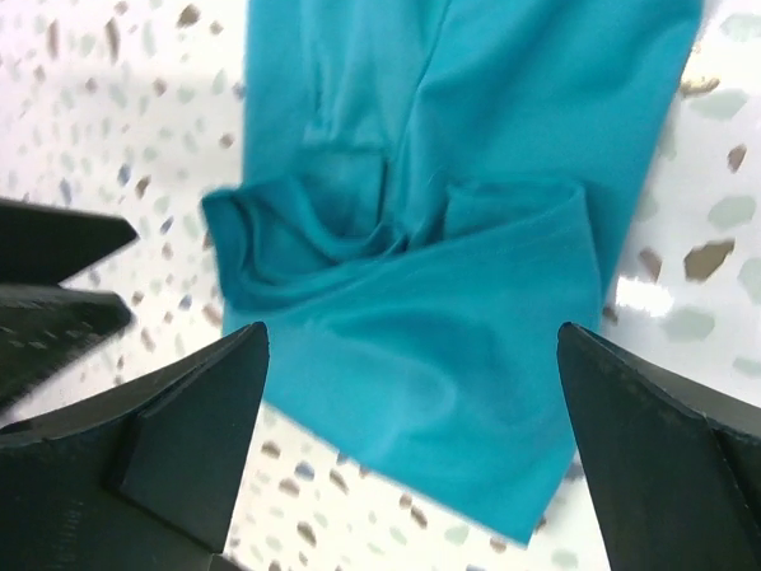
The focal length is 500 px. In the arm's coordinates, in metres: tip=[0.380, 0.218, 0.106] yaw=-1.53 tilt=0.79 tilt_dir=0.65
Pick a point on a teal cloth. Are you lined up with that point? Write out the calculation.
Teal cloth: at (454, 116)
Where the gripper would land, going straight down: (497, 279)
Offset right in the picture ≈ -0.023 m
Offset up in the picture ≈ 0.066 m
Picture right, in the arm's axes = (cos(yaw), sin(yaw)) = (cos(-1.53), sin(-1.53)) = (0.041, -0.999)
Picture up, in the arm's axes = (-sin(yaw), cos(yaw)) = (0.999, 0.041)
Move = offset right × picture right + offset up × picture up = -0.023 × (0.041, -0.999) + 0.066 × (0.999, 0.041) = (0.065, 0.026) m
New position = tip + move = (0.380, 0.218) + (0.065, 0.026) = (0.445, 0.244) m
Length of the move = √(0.065² + 0.026²) = 0.070 m
Lined up (within 0.02 m)? 0.070 ≥ 0.02, so no
